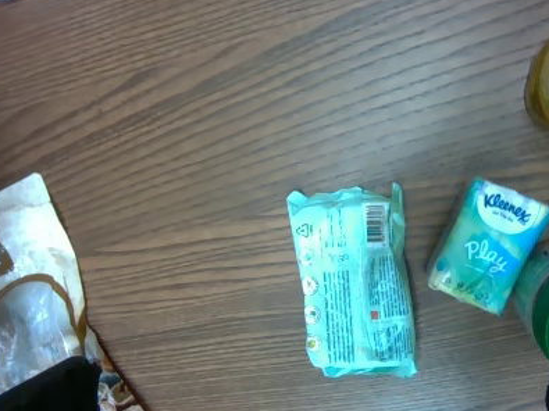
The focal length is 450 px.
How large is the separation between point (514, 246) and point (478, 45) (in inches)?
5.08

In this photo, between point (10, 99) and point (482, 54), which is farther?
point (10, 99)

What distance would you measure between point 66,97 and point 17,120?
0.05 meters

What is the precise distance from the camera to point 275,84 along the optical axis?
1.032 ft

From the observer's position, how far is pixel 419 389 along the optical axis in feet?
1.00

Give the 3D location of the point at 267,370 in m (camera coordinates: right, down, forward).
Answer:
(-0.004, 0.124, 0.338)

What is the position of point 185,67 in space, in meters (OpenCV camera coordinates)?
(-0.061, -0.098, 0.333)

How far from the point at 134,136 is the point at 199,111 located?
0.181 feet

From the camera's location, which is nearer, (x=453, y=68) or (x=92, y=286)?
(x=453, y=68)

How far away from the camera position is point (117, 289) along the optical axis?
0.37 meters

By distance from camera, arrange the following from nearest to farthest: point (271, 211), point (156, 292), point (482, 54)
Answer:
point (482, 54)
point (271, 211)
point (156, 292)

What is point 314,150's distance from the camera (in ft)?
1.02

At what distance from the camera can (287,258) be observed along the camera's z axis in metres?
0.32

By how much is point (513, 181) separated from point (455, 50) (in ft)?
0.30

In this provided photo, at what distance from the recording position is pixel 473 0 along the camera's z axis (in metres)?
0.27

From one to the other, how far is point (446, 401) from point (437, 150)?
17.6cm

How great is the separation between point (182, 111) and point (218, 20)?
0.225 ft

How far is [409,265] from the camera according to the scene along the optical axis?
29.9 cm

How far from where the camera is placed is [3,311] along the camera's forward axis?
402 mm

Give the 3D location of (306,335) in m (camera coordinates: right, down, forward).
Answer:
(0.022, 0.087, 0.298)

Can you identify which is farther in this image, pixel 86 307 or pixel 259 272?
pixel 86 307

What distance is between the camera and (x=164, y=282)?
0.35 meters

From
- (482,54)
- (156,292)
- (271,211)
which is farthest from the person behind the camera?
(156,292)
